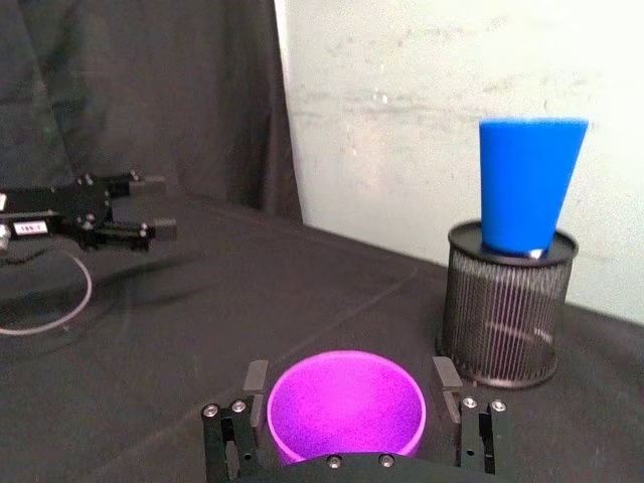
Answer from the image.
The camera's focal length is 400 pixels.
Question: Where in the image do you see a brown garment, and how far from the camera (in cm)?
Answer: There isn't a brown garment in this view.

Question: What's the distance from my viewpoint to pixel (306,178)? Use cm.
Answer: 104 cm

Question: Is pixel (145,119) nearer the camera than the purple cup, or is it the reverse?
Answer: the purple cup

